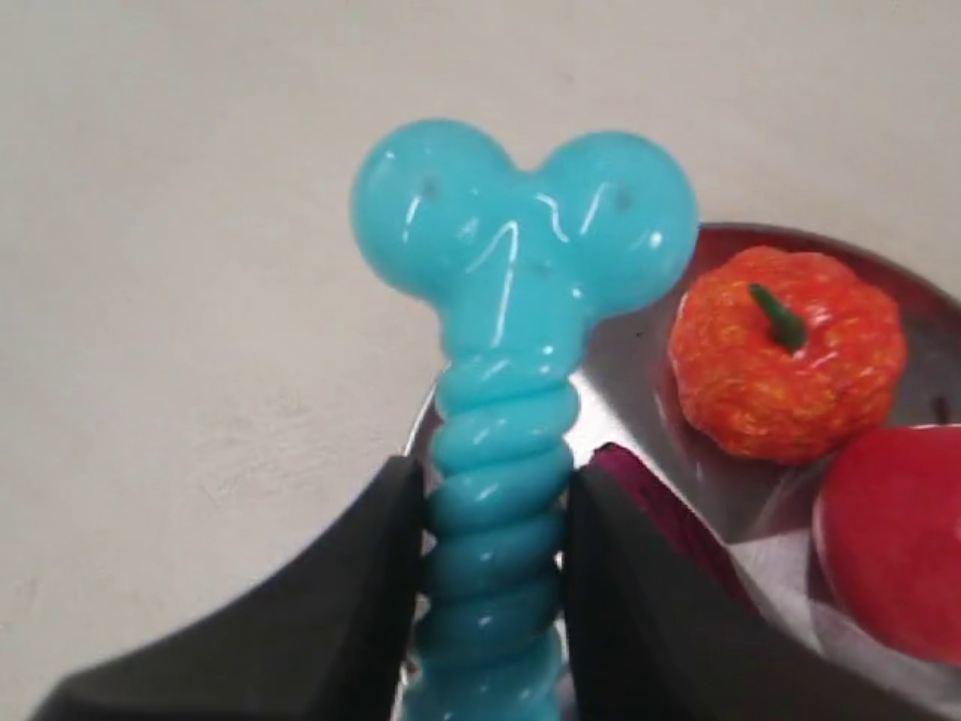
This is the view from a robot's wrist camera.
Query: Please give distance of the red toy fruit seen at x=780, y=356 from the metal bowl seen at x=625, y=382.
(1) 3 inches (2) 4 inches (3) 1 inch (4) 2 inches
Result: 1
